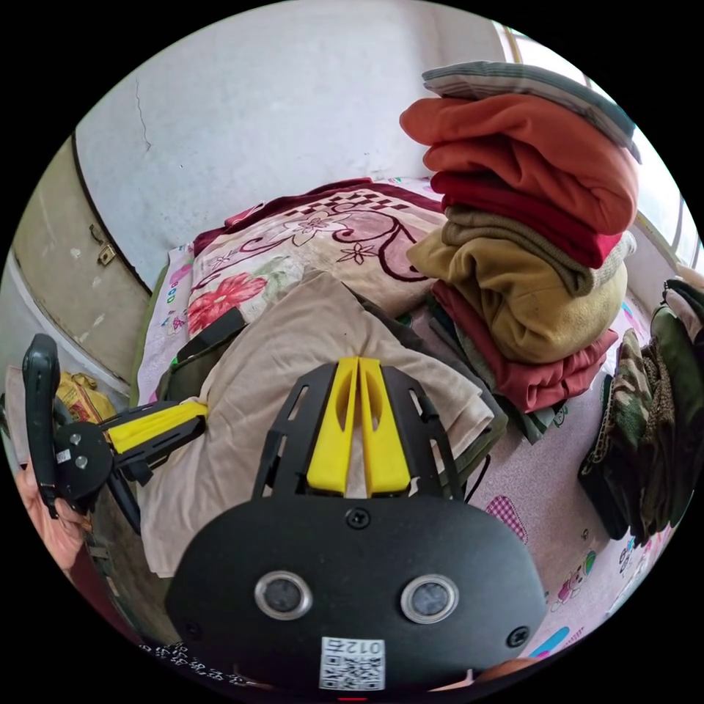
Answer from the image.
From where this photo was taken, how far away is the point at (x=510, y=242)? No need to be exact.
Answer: Roughly 0.18 m from the viewpoint.
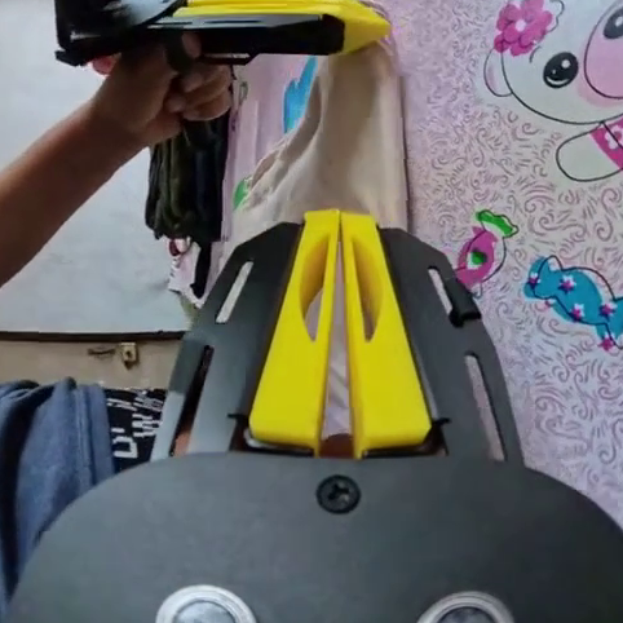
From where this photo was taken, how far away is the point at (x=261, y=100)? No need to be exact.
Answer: Roughly 0.51 m from the viewpoint.
